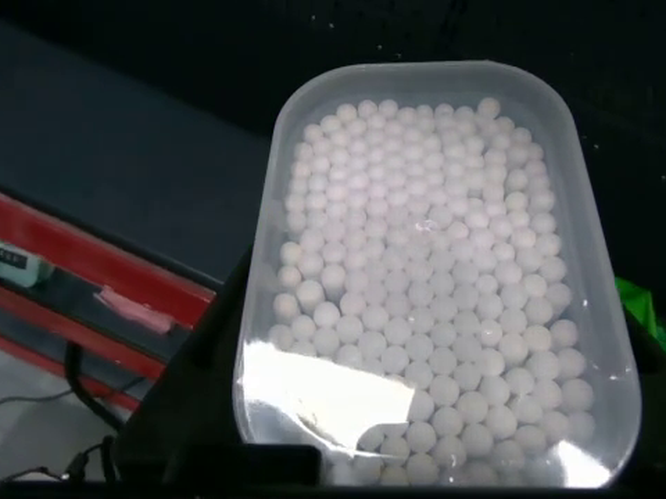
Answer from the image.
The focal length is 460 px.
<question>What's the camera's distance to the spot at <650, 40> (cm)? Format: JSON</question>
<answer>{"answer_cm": 31.9}</answer>
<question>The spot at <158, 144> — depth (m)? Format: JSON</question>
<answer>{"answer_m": 0.378}</answer>
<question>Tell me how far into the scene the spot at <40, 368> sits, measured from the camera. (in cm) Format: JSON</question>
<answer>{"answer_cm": 113.1}</answer>
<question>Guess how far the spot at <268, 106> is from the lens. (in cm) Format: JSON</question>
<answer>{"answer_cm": 40.9}</answer>
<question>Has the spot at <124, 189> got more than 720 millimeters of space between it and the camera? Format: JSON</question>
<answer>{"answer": false}</answer>
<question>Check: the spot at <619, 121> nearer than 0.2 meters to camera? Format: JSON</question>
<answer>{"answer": false}</answer>
